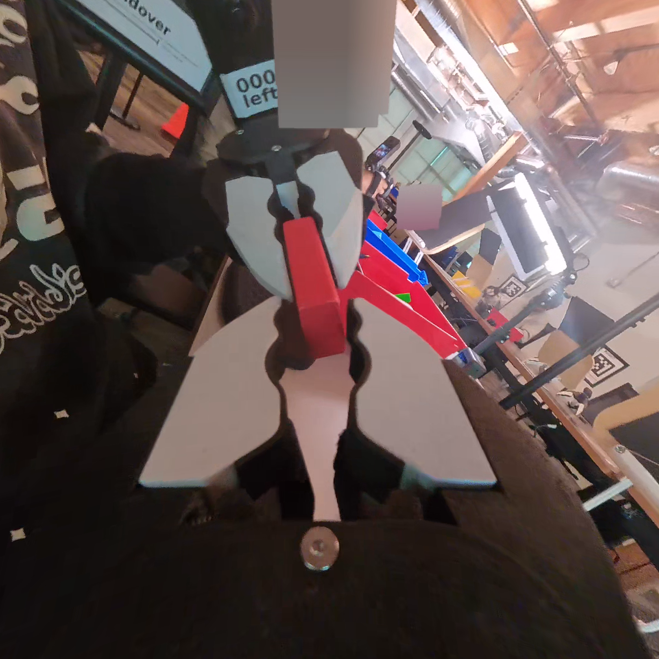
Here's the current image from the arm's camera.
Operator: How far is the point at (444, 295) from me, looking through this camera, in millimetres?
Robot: 3060
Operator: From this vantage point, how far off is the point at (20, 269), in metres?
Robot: 0.220
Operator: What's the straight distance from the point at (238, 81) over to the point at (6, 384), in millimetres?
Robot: 218
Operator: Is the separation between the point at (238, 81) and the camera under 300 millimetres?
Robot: yes
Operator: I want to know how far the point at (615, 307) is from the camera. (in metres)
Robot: 4.591
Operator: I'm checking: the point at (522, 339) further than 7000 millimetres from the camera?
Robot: no
